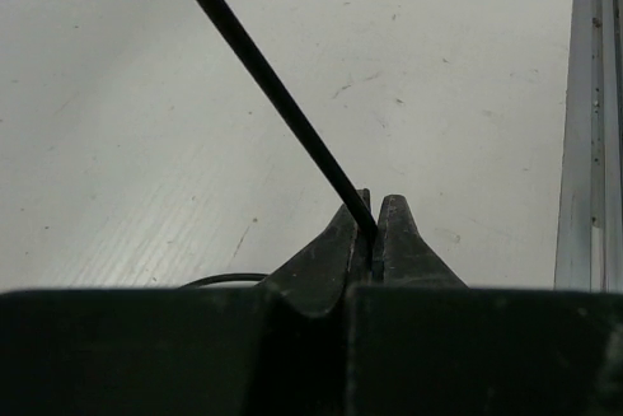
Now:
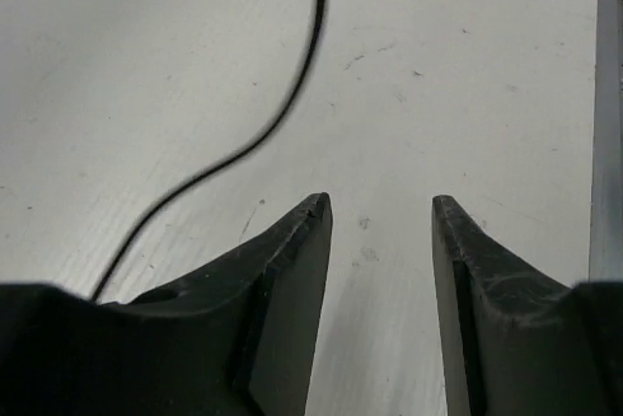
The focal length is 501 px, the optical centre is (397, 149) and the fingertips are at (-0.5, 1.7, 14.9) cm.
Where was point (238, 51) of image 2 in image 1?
[235, 83]
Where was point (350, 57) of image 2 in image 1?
[338, 87]
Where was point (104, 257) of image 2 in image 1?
[112, 271]
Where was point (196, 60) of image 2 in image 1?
[196, 91]
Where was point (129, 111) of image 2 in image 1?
[135, 139]
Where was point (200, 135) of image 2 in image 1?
[199, 160]
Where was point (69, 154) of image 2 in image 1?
[81, 179]
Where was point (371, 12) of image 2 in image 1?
[358, 44]
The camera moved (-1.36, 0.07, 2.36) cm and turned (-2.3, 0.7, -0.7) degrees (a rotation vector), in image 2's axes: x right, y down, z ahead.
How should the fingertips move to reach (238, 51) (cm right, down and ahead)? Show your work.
In image 1: (235, 83)
Lens distortion: small
With the camera's turn undone = (235, 83) rotated by (2.3, -0.7, 0.7) degrees = (228, 60)
Parallax in x = 228 - 238 = -10 px
Pixels from centre = 228 - 397 = -169 px
Depth = (focal length * move right - pixels from centre * move ahead) / parallax = (501 * (-1.36) - (-169) * 2.36) / (-10) = (-681.36 - (-398.84)) / (-10) = -282.52 / (-10) = 28.3 cm
Right of the camera = (x - centre x) * depth / focal length = (238 - 397) * 28.3 / 501 = -9.0 cm
Down from the camera = (y - centre y) * depth / focal length = (51 - 149) * 28.3 / 501 = -5.5 cm
From the fingertips = (right, down, depth) - fingertips = (-9.0, -5.5, 28.3) - (-0.5, 1.7, 14.9) = (-8.5, -7.2, 13.4) cm
If I closed now, would that point be between the fingertips? no
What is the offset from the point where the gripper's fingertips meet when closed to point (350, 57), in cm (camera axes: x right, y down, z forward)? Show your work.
In image 1: (338, 87)
Lens distortion: small
With the camera's turn undone = (338, 87) rotated by (2.3, -0.7, 0.7) degrees = (332, 66)
Parallax in x = 332 - 350 = -18 px
Pixels from centre = 332 - 397 = -65 px
Depth = (focal length * move right - pixels from centre * move ahead) / parallax = (501 * (-1.36) - (-65) * 2.36) / (-18) = (-681.36 - (-153.4)) / (-18) = -527.96 / (-18) = 29.3 cm
Right of the camera = (x - centre x) * depth / focal length = (350 - 397) * 29.3 / 501 = -2.7 cm
Down from the camera = (y - centre y) * depth / focal length = (57 - 149) * 29.3 / 501 = -5.4 cm
From the fingertips = (right, down, depth) - fingertips = (-2.7, -5.4, 29.3) - (-0.5, 1.7, 14.9) = (-2.2, -7.1, 14.4) cm
If I closed now, would that point be between the fingertips? no
